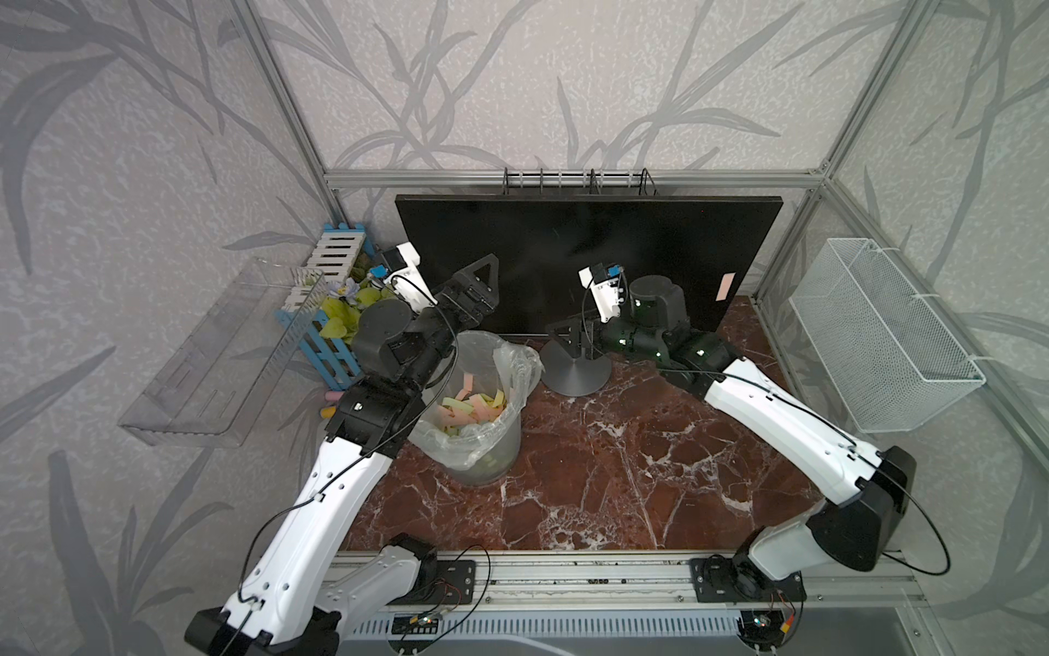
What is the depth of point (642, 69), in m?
0.81
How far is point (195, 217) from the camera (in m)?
0.65
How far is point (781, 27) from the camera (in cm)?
76.0
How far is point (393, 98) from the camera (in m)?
0.85
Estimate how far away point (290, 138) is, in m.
0.87
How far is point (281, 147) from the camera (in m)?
0.84
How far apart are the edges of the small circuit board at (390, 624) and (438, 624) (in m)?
0.08
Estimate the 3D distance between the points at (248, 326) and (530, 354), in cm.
53.5
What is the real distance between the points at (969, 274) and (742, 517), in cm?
58.6
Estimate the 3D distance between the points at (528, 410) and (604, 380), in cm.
20.8
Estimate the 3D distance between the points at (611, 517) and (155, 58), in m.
1.07
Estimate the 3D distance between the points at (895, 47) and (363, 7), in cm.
98.8
